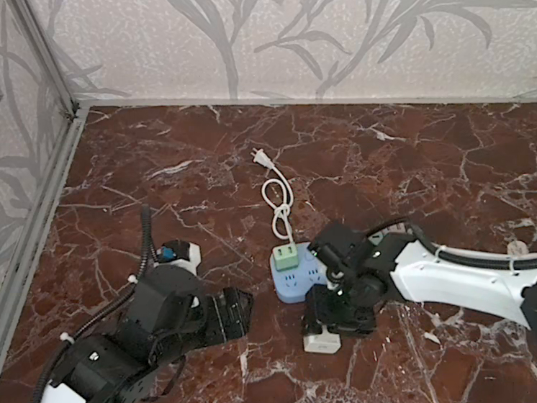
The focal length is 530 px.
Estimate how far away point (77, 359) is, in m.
0.55
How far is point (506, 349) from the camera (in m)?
0.88
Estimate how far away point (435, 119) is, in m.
1.22
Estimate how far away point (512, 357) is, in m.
0.87
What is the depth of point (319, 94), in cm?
126.9
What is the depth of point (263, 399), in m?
0.83
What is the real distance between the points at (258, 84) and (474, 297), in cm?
80.5
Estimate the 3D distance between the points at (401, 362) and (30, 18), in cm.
95.4
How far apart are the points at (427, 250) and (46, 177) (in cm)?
89.6
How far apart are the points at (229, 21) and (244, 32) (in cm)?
3.9
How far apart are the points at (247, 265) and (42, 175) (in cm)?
53.7
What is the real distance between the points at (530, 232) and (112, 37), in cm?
94.4
